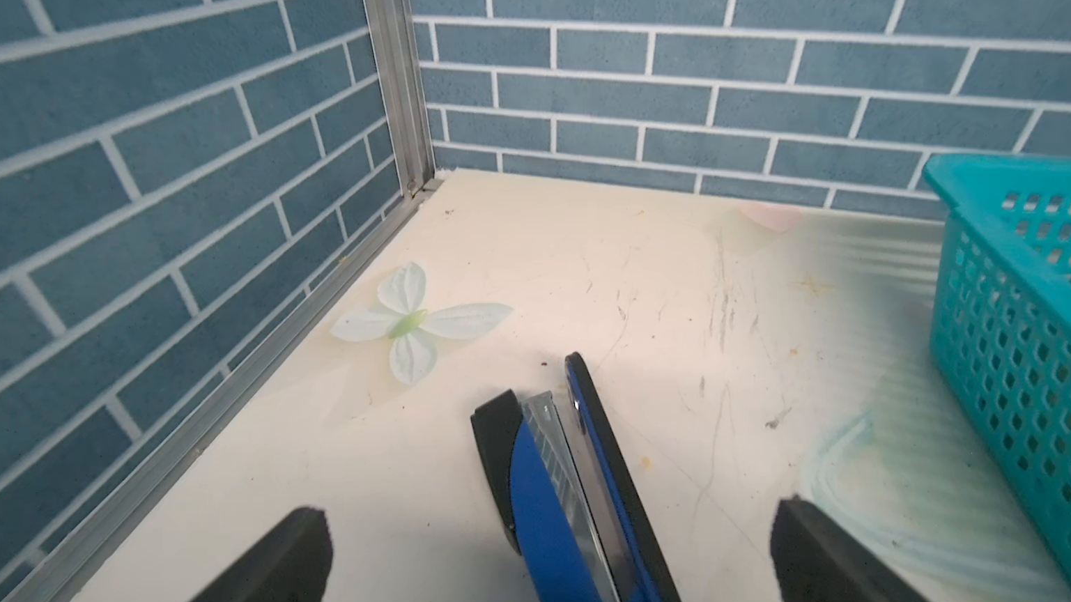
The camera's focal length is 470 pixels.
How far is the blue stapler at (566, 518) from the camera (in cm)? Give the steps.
Physical size ≈ 5.4 cm
Opposite edges: (509, 542), (636, 490)
Size in pixels = √((636 − 509)² + (542 − 490)²) = 137 px
Depth = focal length × physical size / size in pixels = 470 × 5.4 / 137 = 18.5 cm
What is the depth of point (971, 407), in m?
0.24
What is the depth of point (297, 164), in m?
0.39
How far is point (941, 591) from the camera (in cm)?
18.9
